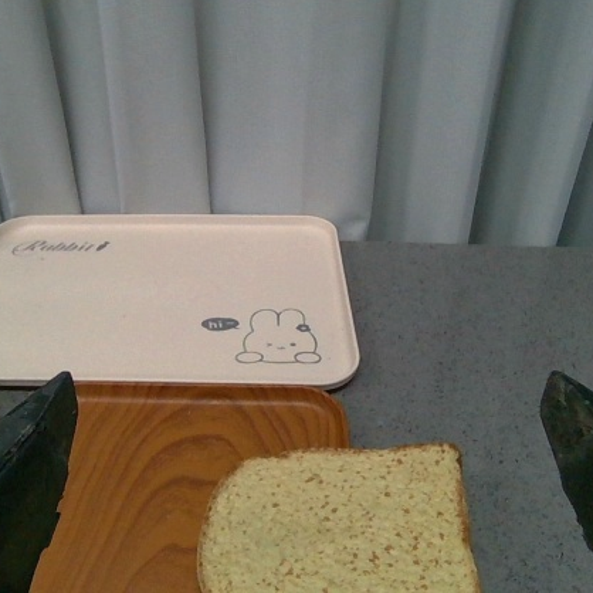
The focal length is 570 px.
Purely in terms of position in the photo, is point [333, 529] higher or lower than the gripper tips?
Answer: lower
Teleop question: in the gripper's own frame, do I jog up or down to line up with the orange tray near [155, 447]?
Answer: down
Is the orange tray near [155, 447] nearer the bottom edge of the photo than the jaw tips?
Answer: yes
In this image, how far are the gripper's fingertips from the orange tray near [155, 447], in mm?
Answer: 307
